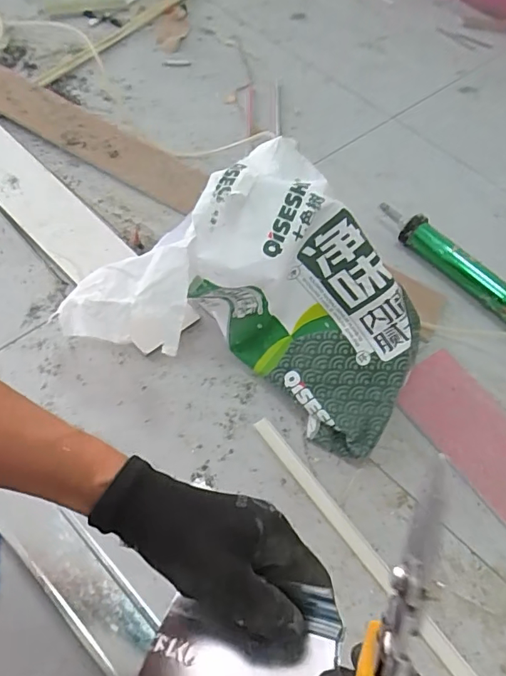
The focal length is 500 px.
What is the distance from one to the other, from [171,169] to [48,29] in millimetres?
409

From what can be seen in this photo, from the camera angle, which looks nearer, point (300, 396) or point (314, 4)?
point (300, 396)

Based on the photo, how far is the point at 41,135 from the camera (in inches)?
38.27

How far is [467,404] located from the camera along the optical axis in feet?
2.552

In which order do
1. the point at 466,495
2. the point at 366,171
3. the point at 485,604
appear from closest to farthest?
the point at 485,604
the point at 466,495
the point at 366,171

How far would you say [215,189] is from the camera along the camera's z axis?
25.02 inches

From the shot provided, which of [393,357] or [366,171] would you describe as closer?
[393,357]

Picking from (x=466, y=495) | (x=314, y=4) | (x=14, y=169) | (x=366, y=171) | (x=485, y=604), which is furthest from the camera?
(x=314, y=4)

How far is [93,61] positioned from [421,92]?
0.687m

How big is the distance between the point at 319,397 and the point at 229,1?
3.112 ft

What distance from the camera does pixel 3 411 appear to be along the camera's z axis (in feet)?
0.947

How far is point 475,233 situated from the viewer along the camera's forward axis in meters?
0.978

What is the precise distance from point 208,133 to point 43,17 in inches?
16.51

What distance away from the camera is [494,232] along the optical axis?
0.965 metres

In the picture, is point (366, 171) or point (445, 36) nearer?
point (366, 171)

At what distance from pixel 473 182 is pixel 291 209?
0.554 metres

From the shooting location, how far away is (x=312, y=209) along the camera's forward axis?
2.072 ft

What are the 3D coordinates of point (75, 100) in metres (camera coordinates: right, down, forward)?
(-0.370, -0.492, 1.052)

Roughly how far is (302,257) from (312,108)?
538 millimetres

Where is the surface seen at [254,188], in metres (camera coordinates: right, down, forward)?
(0.002, -0.187, 0.637)

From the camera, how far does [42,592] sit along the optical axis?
1.843 ft

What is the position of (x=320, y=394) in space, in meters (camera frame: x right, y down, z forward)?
(0.097, 0.081, 0.718)

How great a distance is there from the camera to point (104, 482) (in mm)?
282
